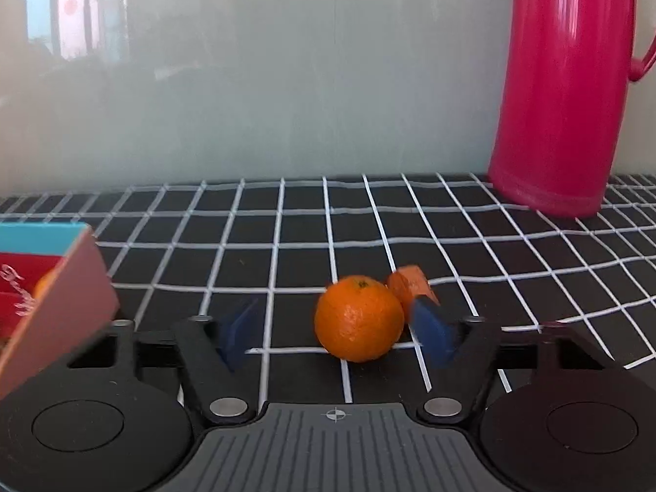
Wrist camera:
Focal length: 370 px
The true width of the round orange at (359, 318) is 4.1 cm.
The image puts the tall pink thermos jug at (571, 64) at a depth of 24.9 cm.
distance from the round orange at (359, 318) to the tall pink thermos jug at (571, 64) is roughly 27.8 cm
